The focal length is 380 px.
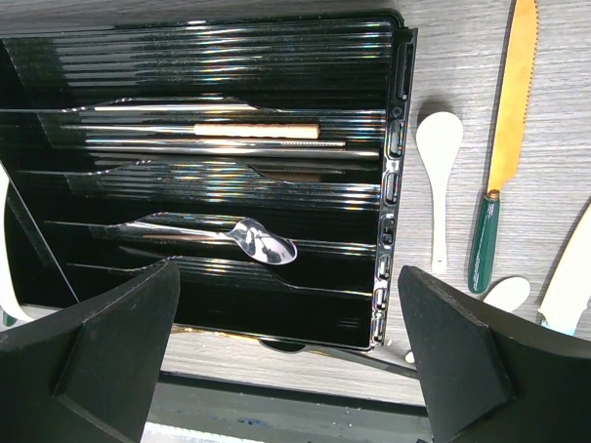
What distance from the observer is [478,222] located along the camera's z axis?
0.819 feet

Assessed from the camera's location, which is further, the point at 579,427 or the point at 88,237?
the point at 88,237

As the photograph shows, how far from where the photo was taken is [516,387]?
7.1 cm

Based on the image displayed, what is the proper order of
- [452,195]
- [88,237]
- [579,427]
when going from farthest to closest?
[88,237] > [452,195] > [579,427]

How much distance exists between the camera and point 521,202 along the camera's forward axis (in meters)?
0.239

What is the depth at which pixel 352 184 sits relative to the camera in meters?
0.242

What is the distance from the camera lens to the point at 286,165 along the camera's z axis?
0.245 meters

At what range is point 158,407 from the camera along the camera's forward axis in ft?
1.636

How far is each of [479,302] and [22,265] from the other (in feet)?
1.163

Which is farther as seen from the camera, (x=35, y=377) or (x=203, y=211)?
(x=203, y=211)

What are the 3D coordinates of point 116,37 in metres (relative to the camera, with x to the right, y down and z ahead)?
(-0.104, -0.107, 0.220)

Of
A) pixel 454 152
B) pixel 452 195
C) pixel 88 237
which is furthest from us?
pixel 88 237

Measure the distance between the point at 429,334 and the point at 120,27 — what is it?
8.67 inches

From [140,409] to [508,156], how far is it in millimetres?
223

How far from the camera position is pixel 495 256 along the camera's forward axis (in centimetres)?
26.6

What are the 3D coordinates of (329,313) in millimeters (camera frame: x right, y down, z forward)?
(25, 69, 285)

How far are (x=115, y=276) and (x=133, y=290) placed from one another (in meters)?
0.245

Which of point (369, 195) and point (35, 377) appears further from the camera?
point (369, 195)

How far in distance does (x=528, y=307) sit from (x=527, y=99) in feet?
0.539

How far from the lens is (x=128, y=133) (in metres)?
0.256

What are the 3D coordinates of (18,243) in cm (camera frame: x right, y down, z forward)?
(-22.7, 1.8, 30.8)

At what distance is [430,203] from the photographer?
0.252 metres

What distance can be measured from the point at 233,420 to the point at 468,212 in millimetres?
393
